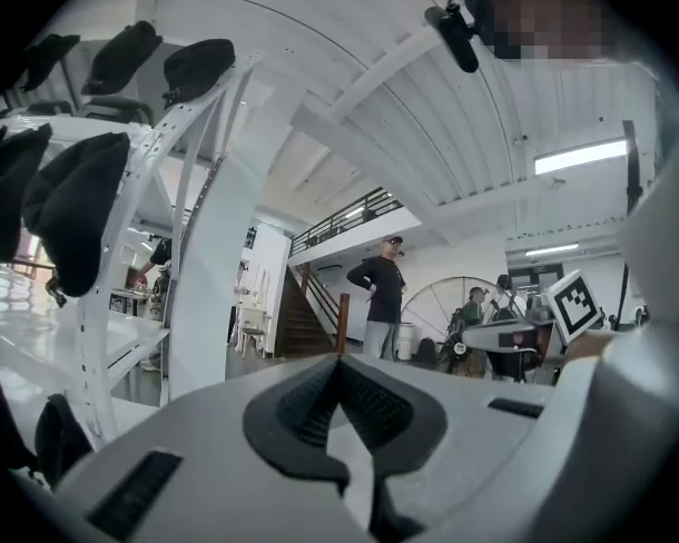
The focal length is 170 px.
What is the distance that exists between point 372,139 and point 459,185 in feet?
4.46

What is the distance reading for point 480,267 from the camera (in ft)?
8.98

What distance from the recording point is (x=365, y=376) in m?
0.08

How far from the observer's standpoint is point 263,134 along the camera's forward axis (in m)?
0.72

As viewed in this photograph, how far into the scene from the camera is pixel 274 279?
2992 mm

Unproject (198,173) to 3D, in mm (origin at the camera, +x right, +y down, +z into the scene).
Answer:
(-4962, -3498, 4311)

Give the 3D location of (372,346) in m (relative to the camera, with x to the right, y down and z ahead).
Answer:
(0.302, 0.691, 1.438)

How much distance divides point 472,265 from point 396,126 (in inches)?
116.49

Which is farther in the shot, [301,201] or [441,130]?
[301,201]

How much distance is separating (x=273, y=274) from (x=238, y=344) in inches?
56.58

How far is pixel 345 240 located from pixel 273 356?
312.2 cm

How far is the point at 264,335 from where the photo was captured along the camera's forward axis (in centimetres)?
268.6

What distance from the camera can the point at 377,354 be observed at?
1419 mm

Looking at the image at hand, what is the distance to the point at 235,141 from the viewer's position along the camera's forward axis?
62.7 centimetres

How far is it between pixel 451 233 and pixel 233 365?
14.416 ft

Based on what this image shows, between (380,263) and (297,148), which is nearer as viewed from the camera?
(380,263)

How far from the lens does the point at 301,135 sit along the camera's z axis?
4407mm

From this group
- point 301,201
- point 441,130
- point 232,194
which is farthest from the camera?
point 301,201

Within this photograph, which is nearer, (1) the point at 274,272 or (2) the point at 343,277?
(1) the point at 274,272

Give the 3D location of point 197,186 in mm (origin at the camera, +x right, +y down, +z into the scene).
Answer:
(-5006, -3026, 4438)

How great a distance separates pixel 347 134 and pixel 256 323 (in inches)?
124.01

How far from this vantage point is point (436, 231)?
2.93 metres

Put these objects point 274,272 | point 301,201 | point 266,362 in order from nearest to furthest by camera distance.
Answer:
point 266,362
point 274,272
point 301,201
